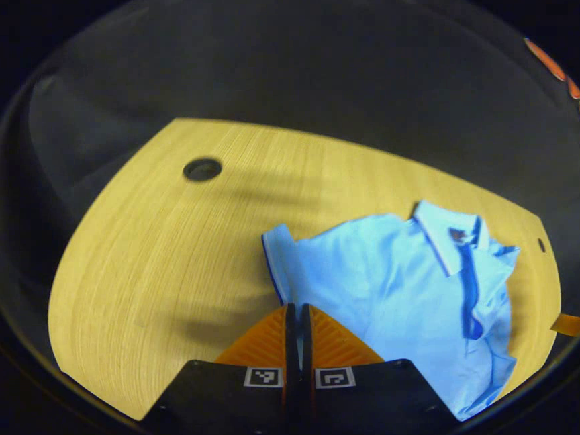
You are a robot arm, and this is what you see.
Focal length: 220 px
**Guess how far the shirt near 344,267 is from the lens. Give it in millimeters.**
207 mm

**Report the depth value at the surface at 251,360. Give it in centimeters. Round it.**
7 cm

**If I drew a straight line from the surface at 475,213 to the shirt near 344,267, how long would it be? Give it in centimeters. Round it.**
28 cm

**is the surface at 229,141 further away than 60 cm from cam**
No

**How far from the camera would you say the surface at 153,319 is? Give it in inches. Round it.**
7 in

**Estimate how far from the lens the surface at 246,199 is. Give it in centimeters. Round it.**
27 cm

